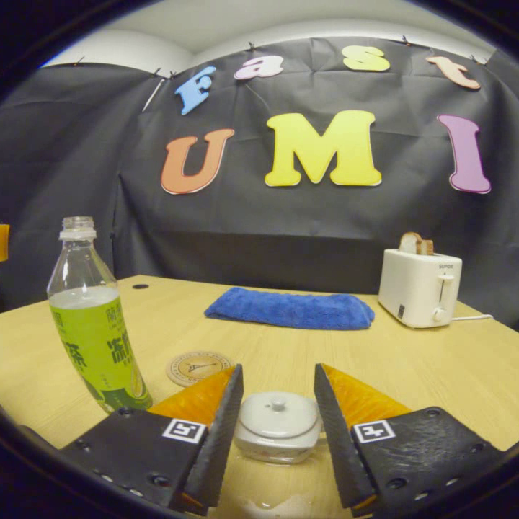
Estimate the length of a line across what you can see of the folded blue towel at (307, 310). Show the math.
True size: about 37.0 cm
Edge pixels: (211, 304), (375, 315)
Apparent size = sqrt((375 - 211)^2 + (315 - 304)^2) = 164 px
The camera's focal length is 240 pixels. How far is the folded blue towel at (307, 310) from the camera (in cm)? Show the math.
Distance from the camera = focal length * true size / apparent size = 240 * 37.0 / 164 = 54.1 cm
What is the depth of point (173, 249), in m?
0.871
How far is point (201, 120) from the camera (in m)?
0.745
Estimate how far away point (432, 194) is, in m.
0.535
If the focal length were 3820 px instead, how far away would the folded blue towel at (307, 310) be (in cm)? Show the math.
Distance from the camera = focal length * true size / apparent size = 3820 * 37.0 / 164 = 861.8 cm
